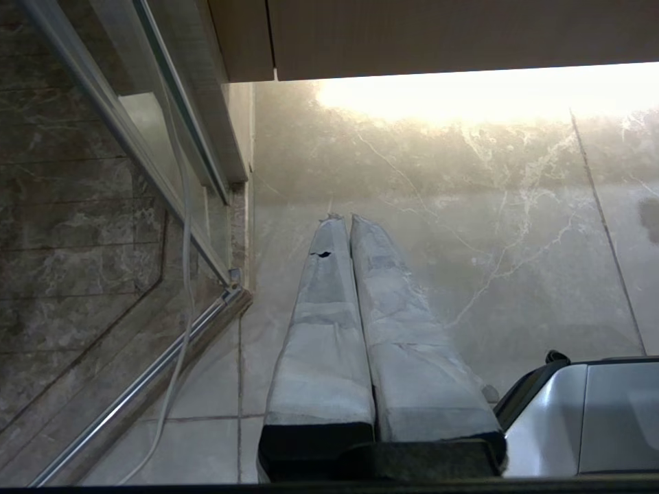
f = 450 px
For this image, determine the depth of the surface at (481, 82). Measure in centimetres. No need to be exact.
84 centimetres
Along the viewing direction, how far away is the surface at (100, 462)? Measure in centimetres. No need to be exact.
58 centimetres
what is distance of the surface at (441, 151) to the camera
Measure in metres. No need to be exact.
0.79 metres
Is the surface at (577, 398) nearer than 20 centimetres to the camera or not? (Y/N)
N
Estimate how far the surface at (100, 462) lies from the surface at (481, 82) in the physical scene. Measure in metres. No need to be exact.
0.89 metres
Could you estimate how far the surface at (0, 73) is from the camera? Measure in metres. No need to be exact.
0.80 metres
